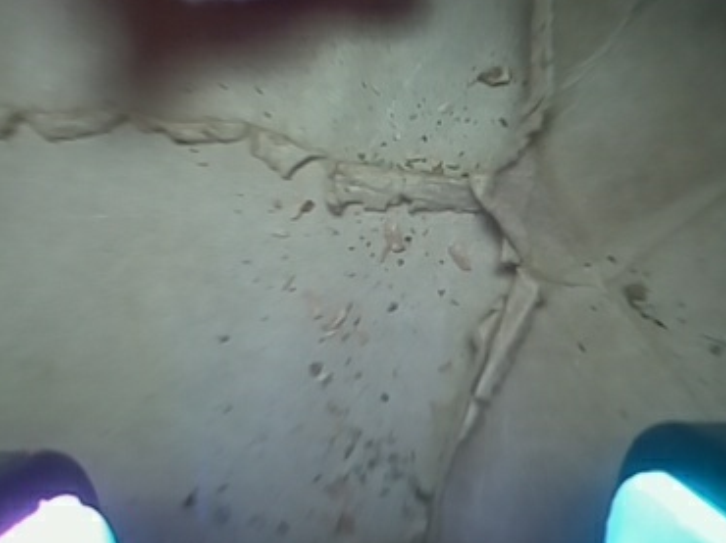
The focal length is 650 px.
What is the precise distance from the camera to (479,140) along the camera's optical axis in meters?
0.100

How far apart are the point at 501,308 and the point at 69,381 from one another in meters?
0.065

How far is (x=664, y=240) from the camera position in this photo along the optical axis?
0.318 feet

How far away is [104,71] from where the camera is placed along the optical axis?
100 mm

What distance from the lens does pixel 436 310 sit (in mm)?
98

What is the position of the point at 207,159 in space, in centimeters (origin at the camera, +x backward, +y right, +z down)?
(-9.9, -2.4, -1.7)

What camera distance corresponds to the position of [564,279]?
3.82 inches

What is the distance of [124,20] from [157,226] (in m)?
0.035

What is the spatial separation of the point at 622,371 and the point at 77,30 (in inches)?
3.94

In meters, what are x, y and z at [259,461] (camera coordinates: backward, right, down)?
(-0.093, -0.015, 0.027)

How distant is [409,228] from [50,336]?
5.6cm

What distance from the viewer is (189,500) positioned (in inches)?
3.57

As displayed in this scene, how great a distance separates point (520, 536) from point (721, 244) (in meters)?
0.052

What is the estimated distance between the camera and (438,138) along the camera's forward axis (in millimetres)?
101

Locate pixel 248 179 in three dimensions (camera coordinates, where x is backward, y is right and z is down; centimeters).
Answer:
(-9.9, -1.8, -1.4)

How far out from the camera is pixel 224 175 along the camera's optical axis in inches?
3.90

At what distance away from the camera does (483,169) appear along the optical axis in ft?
0.325

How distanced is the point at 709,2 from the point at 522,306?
5.4 centimetres
